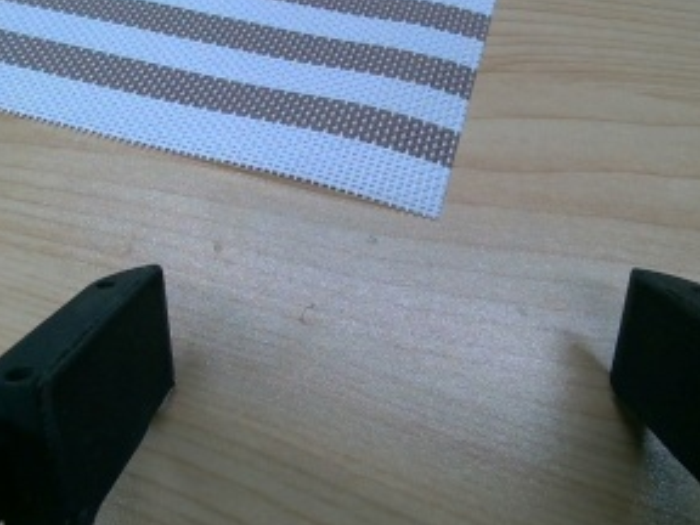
Question: The striped placemat at (232, 76): less than 0.2 m from camera?
Answer: Yes

Question: Camera distance of the spot at (428, 10)?
Answer: 0.149 m

Question: Give me the direct distance from the spot at (15, 331) to the striped placemat at (232, 76).
Answer: 0.079 m

Question: What distance is the spot at (151, 190) from the camera at?
Answer: 0.120 m

Question: Please report the distance between the lens and the spot at (154, 343).
Answer: 0.081 m

Question: Let me know the depth of the spot at (552, 402).
Answer: 0.098 m

Question: Range to the spot at (168, 404)?
Answer: 0.097 m

